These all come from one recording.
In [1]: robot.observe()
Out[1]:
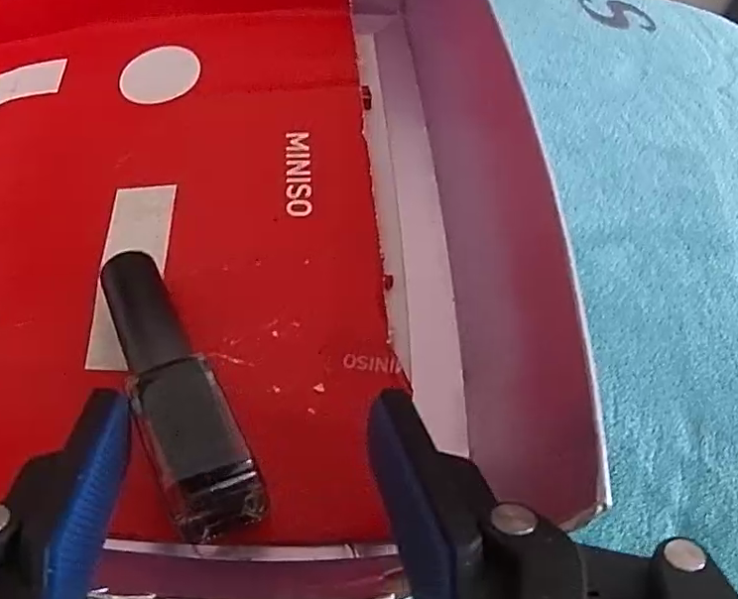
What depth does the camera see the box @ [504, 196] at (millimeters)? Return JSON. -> {"answer_mm": 133}
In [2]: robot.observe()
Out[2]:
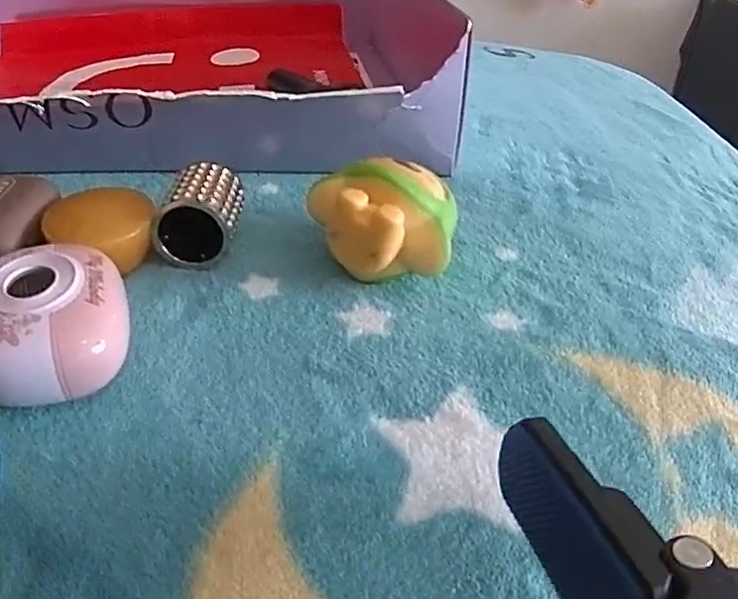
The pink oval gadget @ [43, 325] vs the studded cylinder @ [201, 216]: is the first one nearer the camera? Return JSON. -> {"answer": true}
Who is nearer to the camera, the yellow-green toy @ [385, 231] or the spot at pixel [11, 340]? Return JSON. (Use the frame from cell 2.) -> {"answer": "spot at pixel [11, 340]"}
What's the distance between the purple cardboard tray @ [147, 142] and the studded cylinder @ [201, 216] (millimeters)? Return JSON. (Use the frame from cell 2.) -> {"answer_mm": 63}
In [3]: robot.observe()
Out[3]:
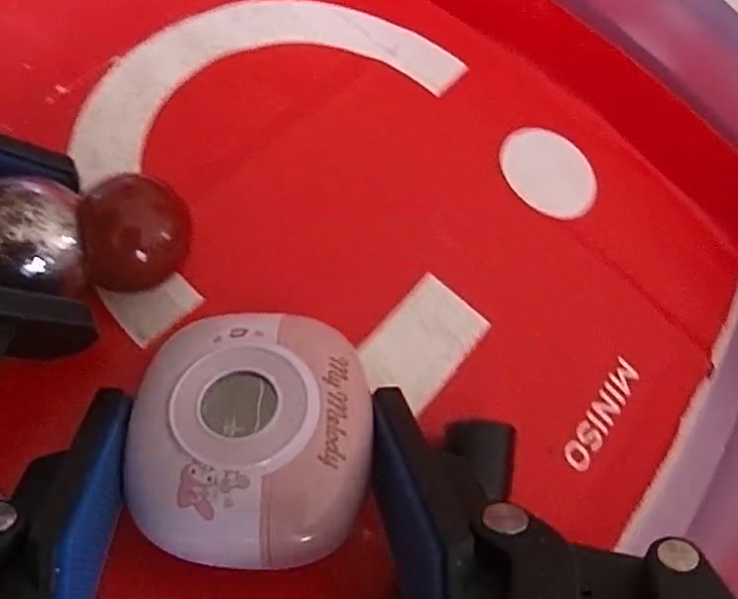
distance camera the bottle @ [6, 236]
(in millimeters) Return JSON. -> {"answer_mm": 99}
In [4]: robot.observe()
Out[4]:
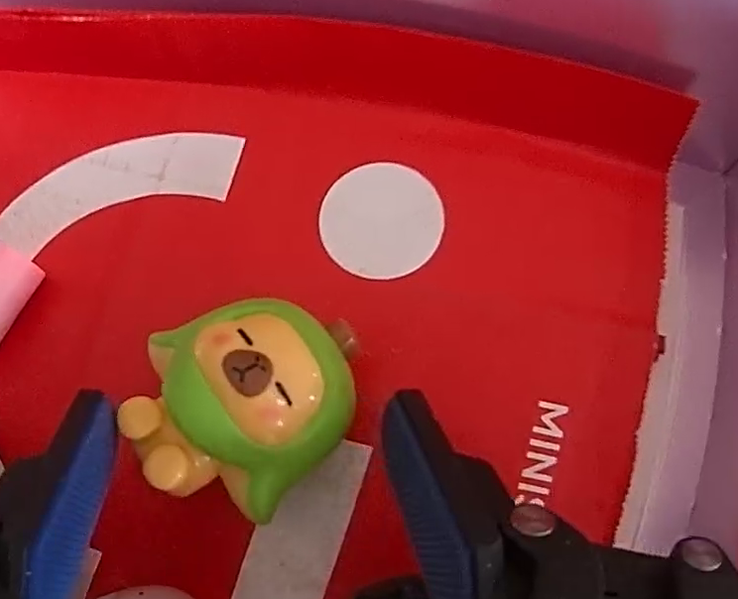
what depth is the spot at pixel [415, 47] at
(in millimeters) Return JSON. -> {"answer_mm": 141}
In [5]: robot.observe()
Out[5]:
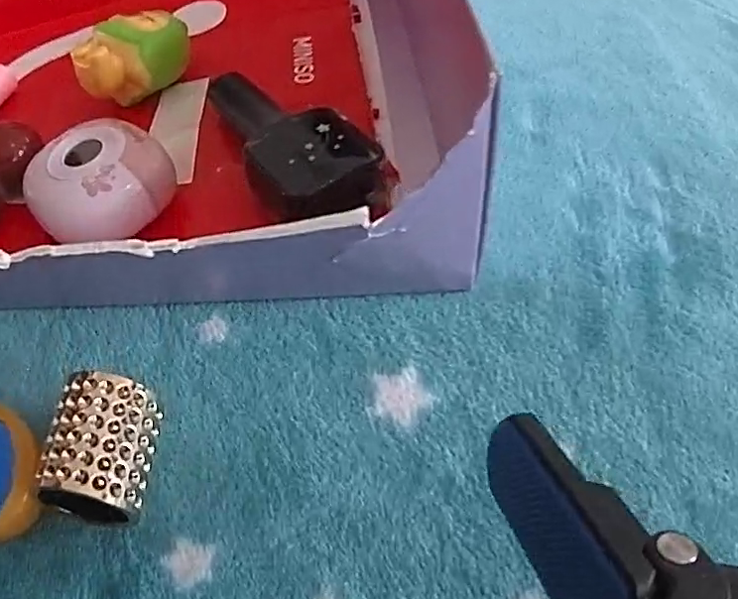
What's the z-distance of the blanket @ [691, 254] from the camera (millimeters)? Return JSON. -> {"answer_mm": 169}
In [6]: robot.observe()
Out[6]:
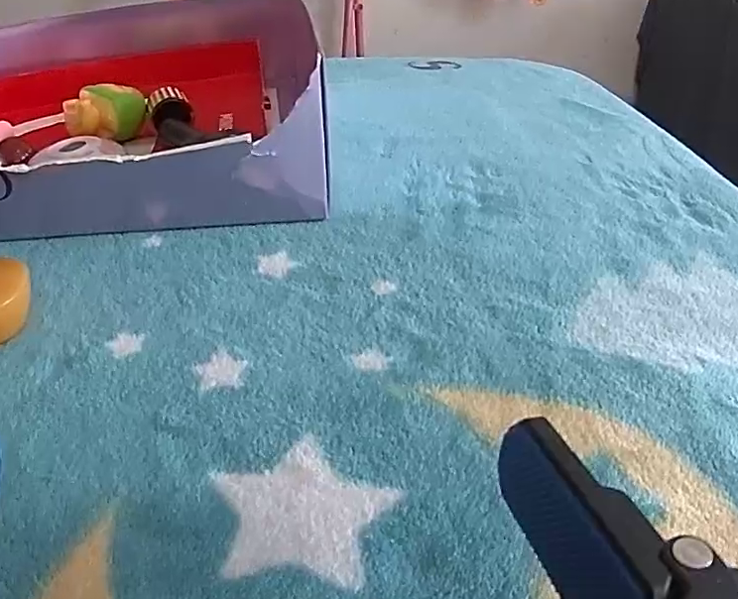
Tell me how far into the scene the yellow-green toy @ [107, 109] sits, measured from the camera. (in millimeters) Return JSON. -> {"answer_mm": 290}
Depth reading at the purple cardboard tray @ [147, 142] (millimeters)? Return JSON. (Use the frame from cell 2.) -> {"answer_mm": 217}
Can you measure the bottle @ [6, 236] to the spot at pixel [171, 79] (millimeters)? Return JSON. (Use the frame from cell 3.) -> {"answer_mm": 82}
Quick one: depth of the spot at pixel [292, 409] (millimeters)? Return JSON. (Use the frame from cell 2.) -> {"answer_mm": 144}
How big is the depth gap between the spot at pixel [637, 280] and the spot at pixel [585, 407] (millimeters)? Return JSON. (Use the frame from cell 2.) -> {"answer_mm": 52}
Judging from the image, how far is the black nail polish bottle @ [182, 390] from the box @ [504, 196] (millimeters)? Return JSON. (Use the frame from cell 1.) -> {"answer_mm": 83}
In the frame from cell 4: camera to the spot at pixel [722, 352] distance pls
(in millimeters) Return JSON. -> {"answer_mm": 141}
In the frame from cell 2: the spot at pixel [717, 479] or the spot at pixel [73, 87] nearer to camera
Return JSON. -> {"answer": "spot at pixel [717, 479]"}
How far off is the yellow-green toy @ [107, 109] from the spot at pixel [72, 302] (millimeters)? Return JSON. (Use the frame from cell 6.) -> {"answer_mm": 148}
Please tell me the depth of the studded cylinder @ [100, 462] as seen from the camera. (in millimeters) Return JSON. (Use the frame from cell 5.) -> {"answer_mm": 114}
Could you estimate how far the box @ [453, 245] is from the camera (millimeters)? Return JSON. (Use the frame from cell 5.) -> {"answer_mm": 146}
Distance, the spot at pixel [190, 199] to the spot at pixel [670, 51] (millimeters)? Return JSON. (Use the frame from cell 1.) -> {"answer_mm": 240}
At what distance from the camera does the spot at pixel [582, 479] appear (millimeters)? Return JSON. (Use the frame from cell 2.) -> {"answer_mm": 92}
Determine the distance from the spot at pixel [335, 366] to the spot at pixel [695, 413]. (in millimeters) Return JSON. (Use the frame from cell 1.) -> {"answer_mm": 111}
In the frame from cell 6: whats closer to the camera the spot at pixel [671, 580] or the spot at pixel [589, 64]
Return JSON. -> {"answer": "spot at pixel [671, 580]"}
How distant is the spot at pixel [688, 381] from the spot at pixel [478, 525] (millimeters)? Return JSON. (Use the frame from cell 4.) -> {"answer_mm": 88}
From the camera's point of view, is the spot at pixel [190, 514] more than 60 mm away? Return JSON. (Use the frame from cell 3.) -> {"answer": true}
